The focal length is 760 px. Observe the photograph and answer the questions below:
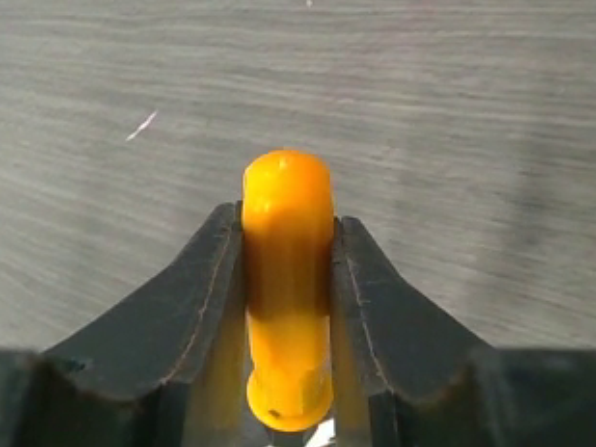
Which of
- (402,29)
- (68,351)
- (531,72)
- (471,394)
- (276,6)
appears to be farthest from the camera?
(276,6)

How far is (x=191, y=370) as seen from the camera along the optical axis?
0.239 feet

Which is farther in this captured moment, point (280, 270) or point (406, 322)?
point (280, 270)

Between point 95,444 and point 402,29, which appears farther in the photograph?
point 402,29

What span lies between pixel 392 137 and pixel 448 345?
193 millimetres

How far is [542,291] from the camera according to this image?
233 mm

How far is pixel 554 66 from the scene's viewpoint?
9.06 inches

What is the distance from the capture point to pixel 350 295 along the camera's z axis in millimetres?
99

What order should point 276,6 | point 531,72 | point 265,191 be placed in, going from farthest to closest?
1. point 276,6
2. point 531,72
3. point 265,191

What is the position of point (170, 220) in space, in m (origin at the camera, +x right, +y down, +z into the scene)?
(-0.058, -0.002, 0.347)

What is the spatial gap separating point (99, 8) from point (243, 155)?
5.42 inches

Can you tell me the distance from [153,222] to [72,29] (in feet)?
0.423

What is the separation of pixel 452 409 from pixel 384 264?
0.246 ft

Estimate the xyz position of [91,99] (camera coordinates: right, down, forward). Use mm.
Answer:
(-108, -65, 392)

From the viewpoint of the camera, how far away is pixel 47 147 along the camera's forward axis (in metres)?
0.416

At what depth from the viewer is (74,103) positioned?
40.1 cm

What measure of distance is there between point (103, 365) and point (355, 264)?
0.045m

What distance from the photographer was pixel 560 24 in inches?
9.02

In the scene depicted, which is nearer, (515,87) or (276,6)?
(515,87)

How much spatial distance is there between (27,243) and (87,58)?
0.111 metres

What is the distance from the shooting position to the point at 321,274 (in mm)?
131

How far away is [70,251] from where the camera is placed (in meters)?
0.399

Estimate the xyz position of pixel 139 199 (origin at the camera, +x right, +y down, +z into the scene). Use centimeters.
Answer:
(-7.5, -1.2, 36.3)
